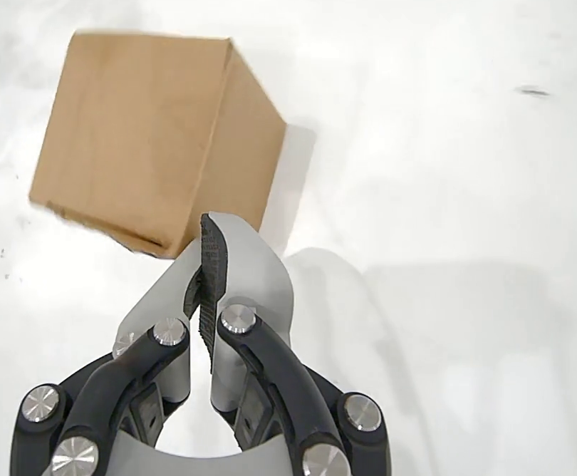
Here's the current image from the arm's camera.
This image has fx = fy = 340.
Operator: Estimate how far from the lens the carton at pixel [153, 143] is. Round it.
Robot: Along the camera's viewing axis, the carton at pixel [153, 143] is 12 centimeters out.
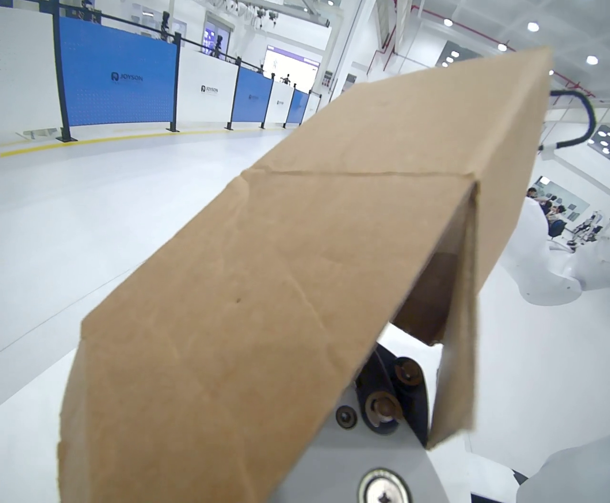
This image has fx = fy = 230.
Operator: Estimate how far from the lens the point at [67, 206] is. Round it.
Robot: Along the camera's viewing axis, the point at [67, 206] is 149 centimeters out.
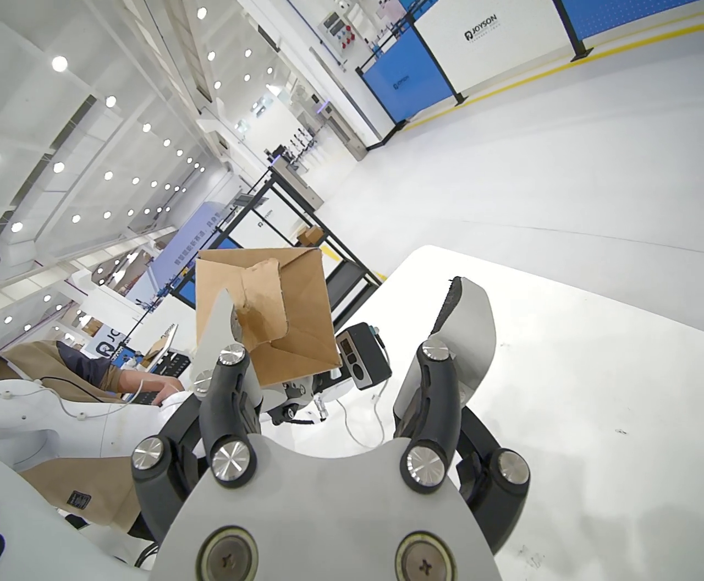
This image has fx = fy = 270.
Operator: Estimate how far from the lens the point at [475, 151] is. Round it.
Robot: Along the camera's viewing axis, the point at [475, 151] is 223 centimeters out.
